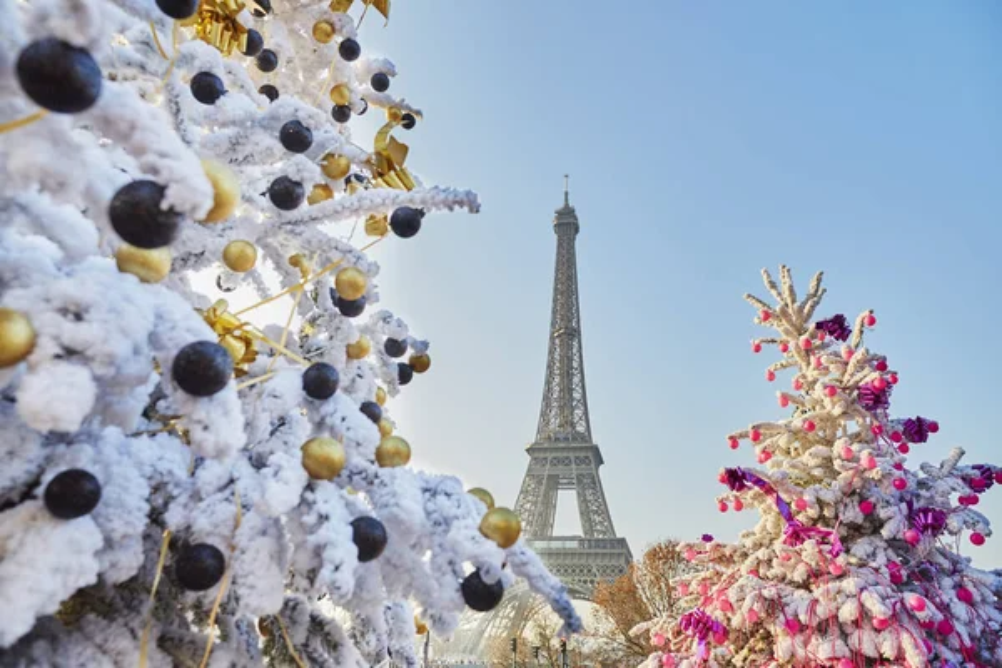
Before I do anything, I need to know how wide the black ornament ball at column 59, row 75 is. I need it in m.
=> 0.070 m
Depth reading at the black ornament ball at column 59, row 75, in m?
=> 0.876 m
Let me know the length of the gold ornament ball at column 221, row 191. I need it in m.
=> 0.070 m
